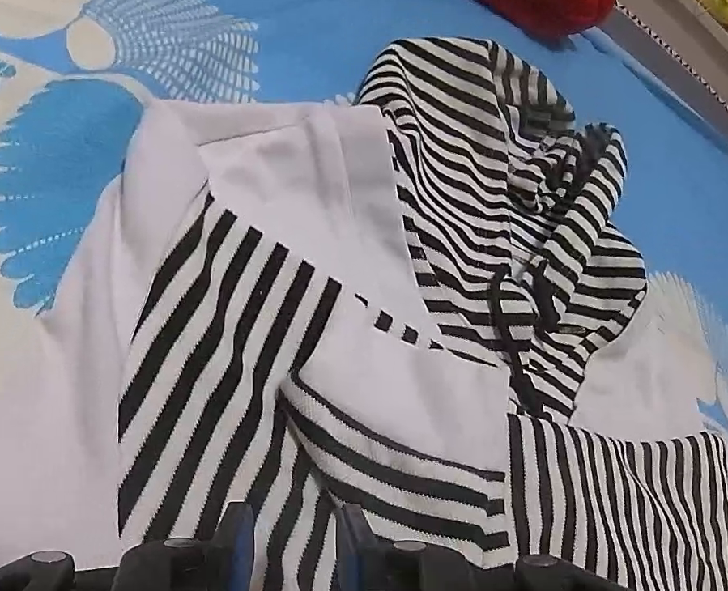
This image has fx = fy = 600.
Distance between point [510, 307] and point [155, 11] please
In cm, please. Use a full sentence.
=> The vector from point [510, 307] to point [155, 11] has a length of 30.1cm.
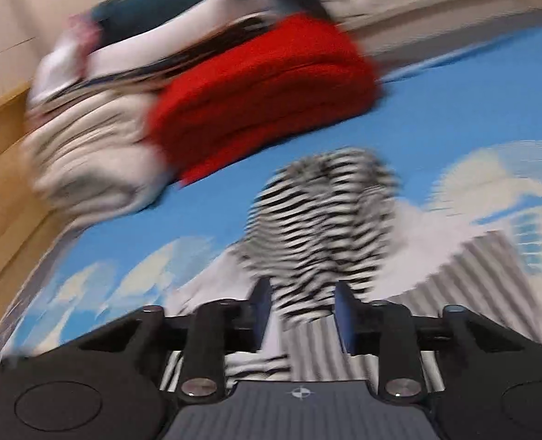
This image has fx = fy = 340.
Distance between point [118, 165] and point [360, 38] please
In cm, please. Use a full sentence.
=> The vector from point [118, 165] to point [360, 38] has a length of 90.3cm.
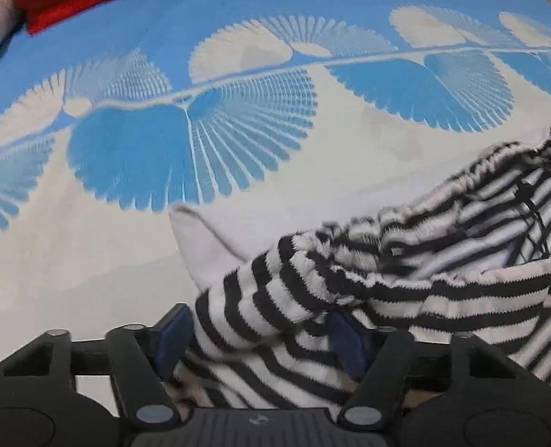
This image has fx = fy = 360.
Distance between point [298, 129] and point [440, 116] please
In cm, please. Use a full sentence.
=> The vector from point [298, 129] to point [440, 116] has a length of 15.6cm.
